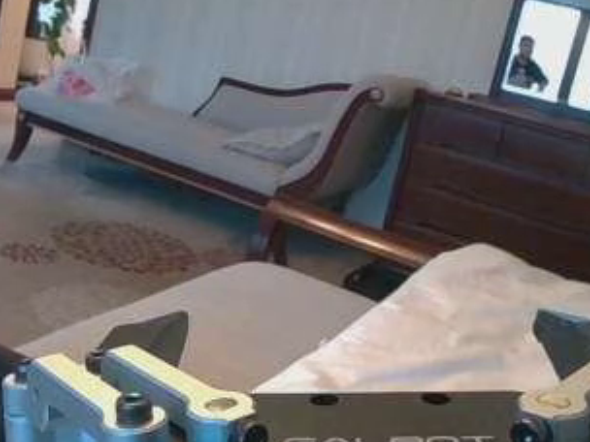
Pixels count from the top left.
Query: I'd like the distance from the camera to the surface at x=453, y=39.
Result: The camera sees the surface at x=453, y=39 at a depth of 4.72 m.
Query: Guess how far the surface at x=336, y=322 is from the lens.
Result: From the lens, the surface at x=336, y=322 is about 2.06 m away.
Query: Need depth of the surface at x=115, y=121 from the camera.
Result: The camera is separated from the surface at x=115, y=121 by 4.70 m.
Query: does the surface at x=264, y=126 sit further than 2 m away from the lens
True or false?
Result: true
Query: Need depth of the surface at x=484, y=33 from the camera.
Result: Looking through the camera, the surface at x=484, y=33 is about 4.64 m away.
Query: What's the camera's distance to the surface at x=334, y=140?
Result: Looking through the camera, the surface at x=334, y=140 is about 4.23 m away.
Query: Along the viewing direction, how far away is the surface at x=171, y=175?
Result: The z-distance from the camera to the surface at x=171, y=175 is 4.57 m.
